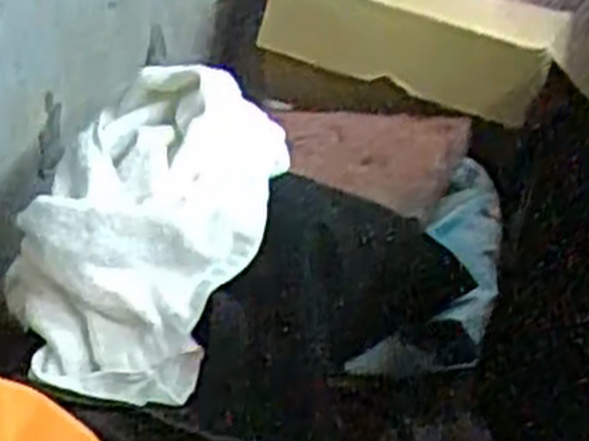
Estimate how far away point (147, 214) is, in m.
0.619
